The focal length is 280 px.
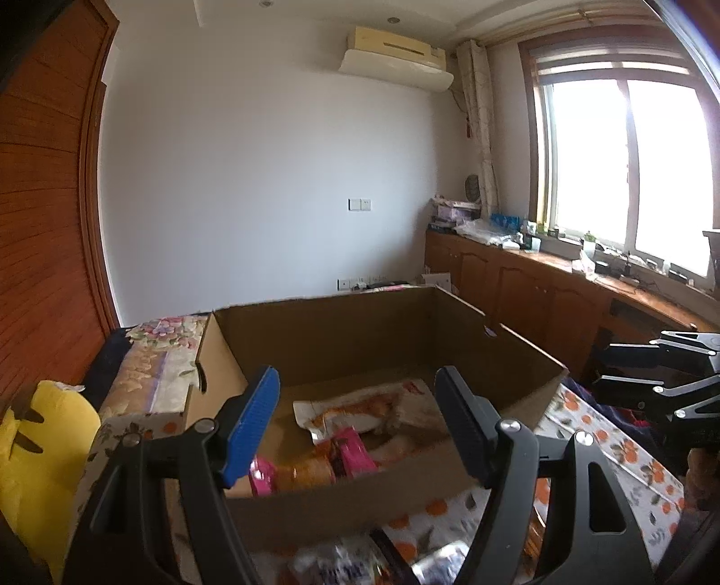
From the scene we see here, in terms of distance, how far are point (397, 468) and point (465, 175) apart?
8.240 ft

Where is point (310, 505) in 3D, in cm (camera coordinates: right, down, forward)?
(-2.6, 11.3, 11.8)

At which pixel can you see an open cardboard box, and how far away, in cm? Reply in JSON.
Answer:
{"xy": [351, 499], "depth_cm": 12.9}

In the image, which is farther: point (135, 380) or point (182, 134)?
point (182, 134)

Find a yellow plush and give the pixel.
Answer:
(41,454)

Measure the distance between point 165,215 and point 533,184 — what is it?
2523 mm

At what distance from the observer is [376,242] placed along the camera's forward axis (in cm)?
209.5

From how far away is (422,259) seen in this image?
229.1cm

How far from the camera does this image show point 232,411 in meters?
0.079

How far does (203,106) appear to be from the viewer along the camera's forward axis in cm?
129.4

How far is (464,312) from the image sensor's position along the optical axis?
0.329 m

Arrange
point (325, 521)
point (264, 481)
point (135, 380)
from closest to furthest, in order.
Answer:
point (325, 521), point (264, 481), point (135, 380)

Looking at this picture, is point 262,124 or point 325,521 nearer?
point 325,521

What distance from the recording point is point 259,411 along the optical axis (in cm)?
8.9

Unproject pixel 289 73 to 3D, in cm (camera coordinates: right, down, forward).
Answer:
(-47.2, -155.7, 140.4)

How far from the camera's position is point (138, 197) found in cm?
134.2

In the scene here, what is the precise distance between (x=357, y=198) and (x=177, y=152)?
1.331m

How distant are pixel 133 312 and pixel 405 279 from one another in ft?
7.312

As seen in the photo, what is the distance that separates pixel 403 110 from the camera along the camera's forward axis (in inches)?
69.65
